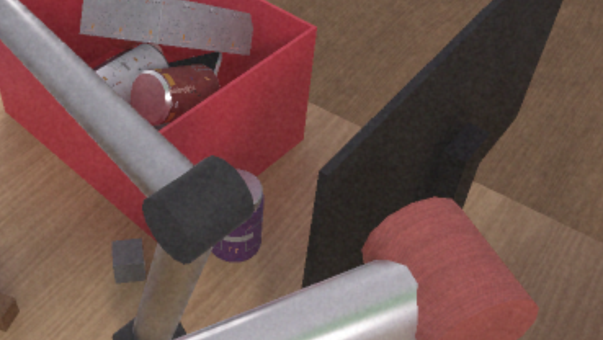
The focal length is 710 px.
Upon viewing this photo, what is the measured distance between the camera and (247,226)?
3.024 feet

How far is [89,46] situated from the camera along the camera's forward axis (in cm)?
120.5

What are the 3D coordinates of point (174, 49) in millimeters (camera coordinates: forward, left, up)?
(1240, 226, 213)

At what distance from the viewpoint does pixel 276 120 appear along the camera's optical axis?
1.042m

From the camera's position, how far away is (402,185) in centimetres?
69.9

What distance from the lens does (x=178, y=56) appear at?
4.074 ft

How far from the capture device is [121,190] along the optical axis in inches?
38.33

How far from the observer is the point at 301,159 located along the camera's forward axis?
1.121m

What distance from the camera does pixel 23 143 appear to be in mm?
1089

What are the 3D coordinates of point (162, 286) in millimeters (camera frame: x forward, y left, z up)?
(568, 111, -94)

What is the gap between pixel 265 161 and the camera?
3.554 feet

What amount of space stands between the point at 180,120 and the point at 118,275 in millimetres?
234

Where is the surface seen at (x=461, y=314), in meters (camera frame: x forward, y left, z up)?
(0.387, -0.078, -0.072)
